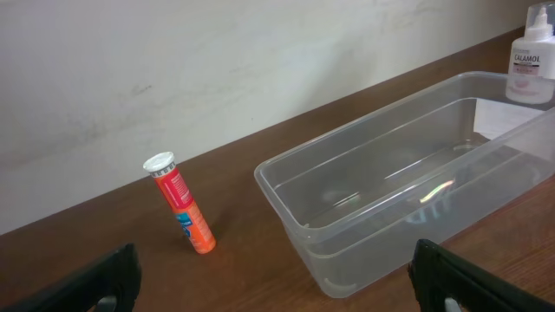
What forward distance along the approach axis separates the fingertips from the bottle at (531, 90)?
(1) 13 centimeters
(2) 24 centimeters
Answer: (2) 24 centimeters
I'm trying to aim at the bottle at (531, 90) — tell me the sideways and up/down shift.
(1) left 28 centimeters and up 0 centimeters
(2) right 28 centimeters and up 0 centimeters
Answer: (2) right 28 centimeters and up 0 centimeters
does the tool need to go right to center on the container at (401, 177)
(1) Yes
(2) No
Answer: (1) Yes
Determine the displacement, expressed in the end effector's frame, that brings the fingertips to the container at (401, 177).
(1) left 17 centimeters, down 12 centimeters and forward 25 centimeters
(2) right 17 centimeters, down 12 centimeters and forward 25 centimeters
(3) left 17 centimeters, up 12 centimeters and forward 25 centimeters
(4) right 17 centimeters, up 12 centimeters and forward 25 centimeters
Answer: (2) right 17 centimeters, down 12 centimeters and forward 25 centimeters
